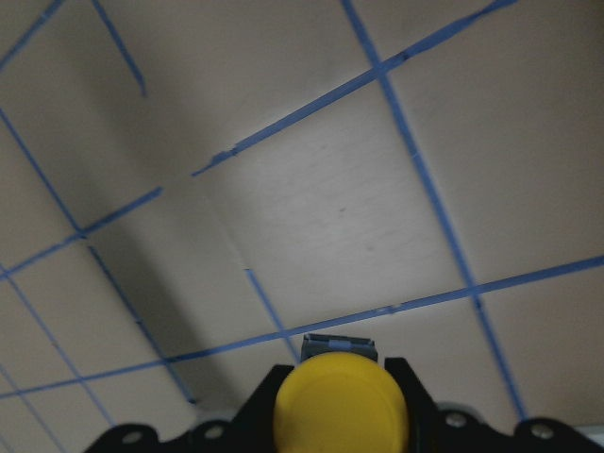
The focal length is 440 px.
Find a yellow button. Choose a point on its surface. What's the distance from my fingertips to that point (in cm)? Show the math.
Where the fingertips would meet: pixel (336, 384), depth ≈ 16.0 cm
Yellow button: pixel (341, 403), depth ≈ 12.7 cm
Forward = object depth − fingertip depth = 12.7 − 16.0 = -3.3 cm
Right of the fingertips ≈ -0.1 cm
Down from the fingertips ≈ -0.7 cm
Total distance = √(forward² + right² + down²) = √((-3.3)² + (-0.1)² + (-0.7)²) = 3.4 cm
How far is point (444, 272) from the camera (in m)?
0.461
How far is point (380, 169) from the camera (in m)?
0.438
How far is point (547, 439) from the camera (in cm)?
10.0
